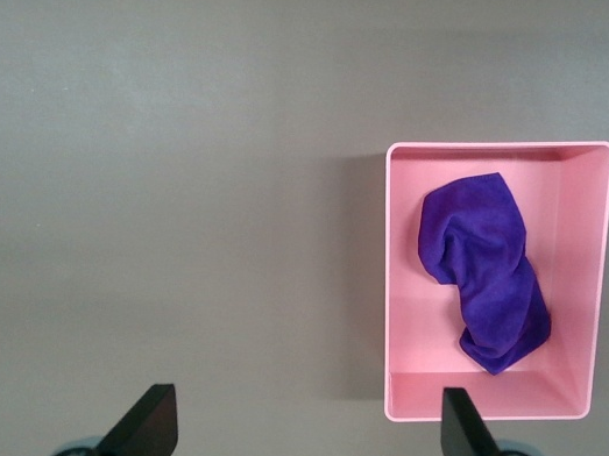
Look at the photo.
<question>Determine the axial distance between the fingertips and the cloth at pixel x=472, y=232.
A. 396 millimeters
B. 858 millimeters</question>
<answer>A.</answer>
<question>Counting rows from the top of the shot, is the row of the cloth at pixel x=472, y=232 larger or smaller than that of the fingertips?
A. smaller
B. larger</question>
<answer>A.</answer>
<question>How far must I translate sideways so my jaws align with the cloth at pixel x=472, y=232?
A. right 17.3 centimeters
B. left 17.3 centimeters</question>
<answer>A.</answer>
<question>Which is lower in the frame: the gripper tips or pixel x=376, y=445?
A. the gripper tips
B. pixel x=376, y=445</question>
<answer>B.</answer>
